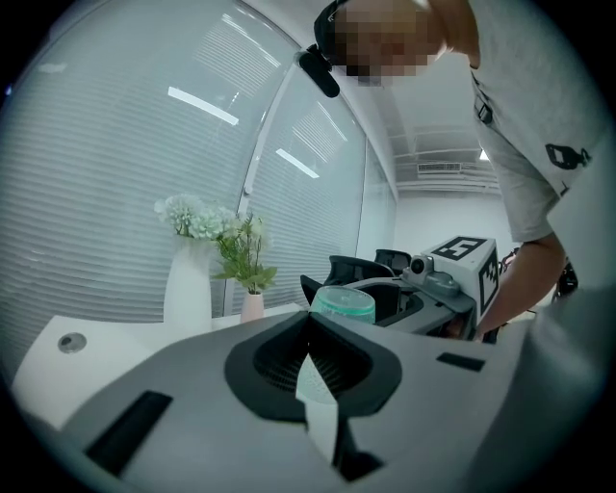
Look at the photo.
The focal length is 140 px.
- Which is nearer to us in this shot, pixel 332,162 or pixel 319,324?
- pixel 319,324
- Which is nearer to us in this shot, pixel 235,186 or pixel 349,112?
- pixel 235,186
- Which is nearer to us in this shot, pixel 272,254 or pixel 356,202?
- pixel 272,254
